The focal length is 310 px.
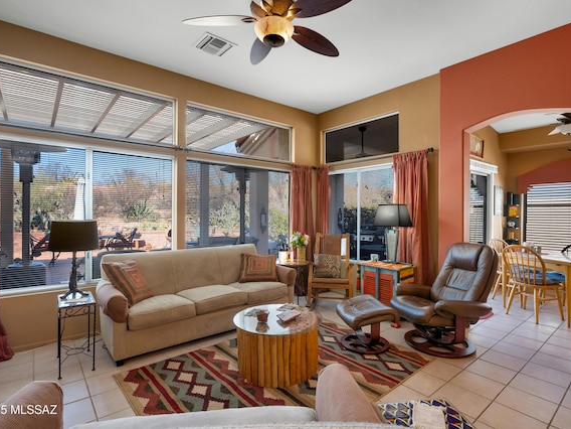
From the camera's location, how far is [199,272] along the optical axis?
3.92 m

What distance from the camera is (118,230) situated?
386 centimetres

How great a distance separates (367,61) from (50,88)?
3.67 metres

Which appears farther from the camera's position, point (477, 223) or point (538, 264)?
point (477, 223)

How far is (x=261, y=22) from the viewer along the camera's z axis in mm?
2276

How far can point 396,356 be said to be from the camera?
2954mm

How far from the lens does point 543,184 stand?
19.5ft

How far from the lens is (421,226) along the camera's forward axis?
13.7ft

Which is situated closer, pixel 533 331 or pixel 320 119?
pixel 533 331

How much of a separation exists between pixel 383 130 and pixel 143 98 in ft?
11.6

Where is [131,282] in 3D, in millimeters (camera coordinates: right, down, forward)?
(-1600, 705, 3228)

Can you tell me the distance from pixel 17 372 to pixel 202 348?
61.5 inches

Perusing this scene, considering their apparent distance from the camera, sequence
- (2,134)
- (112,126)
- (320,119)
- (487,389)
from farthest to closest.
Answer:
(320,119) > (112,126) > (2,134) > (487,389)

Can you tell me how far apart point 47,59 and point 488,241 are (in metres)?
7.37

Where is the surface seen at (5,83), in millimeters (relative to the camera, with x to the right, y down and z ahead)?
(-2878, -1350, 3229)

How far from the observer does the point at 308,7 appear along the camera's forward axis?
7.27 ft

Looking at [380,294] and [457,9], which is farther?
[380,294]

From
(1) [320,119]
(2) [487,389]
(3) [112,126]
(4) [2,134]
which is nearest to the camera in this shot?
(2) [487,389]

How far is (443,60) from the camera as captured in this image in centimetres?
377

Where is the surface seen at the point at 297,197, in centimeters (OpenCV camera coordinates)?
(21, -30, 547)

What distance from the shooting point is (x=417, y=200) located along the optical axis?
4192 millimetres

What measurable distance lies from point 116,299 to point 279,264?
2.36 meters

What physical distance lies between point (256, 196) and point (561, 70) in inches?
161
